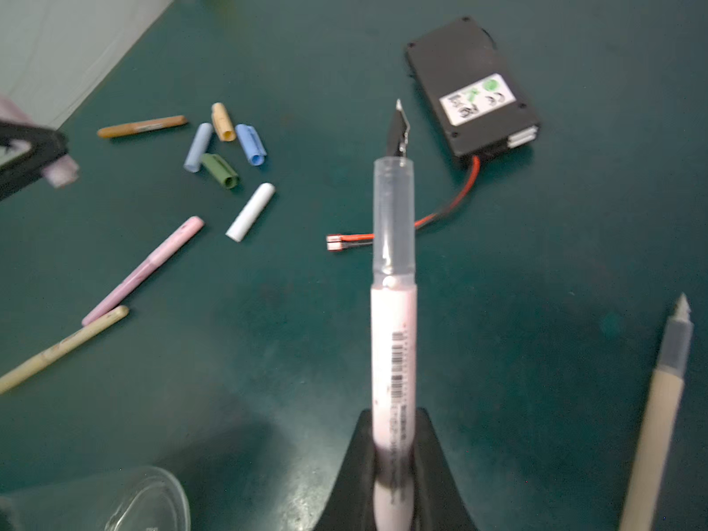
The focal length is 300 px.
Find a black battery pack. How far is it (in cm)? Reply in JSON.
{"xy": [455, 60], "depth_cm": 26.1}
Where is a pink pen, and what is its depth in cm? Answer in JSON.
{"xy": [394, 344], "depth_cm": 8.0}
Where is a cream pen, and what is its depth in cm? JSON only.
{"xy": [57, 352], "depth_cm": 27.2}
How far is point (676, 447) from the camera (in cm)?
15.3
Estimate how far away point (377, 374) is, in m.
0.081
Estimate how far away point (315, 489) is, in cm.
18.7
